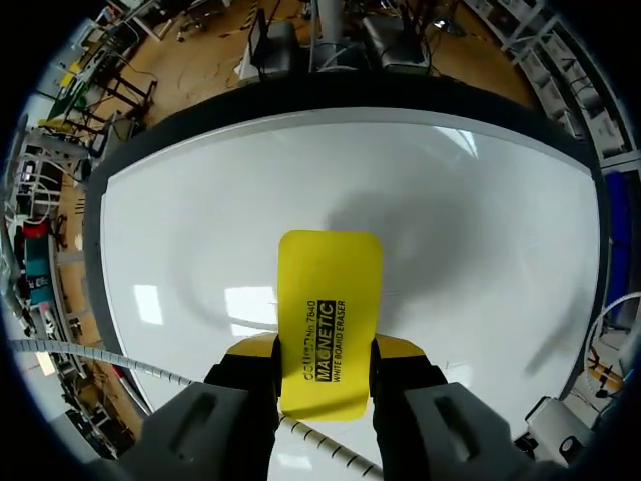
Q1. depth from camera for the spot at pixel 256,309
A rough figure will do.
A1. approximately 166 mm

Q2. I want to know how far the spot at pixel 159,265 is from the camera. A rough figure will do.
A2. approximately 172 mm

Q3. How far from the camera would you say the spot at pixel 404,311 is? A rough figure will do.
A3. approximately 159 mm

Q4. the spot at pixel 431,243 or the spot at pixel 310,399 nearer to camera
A4. the spot at pixel 310,399

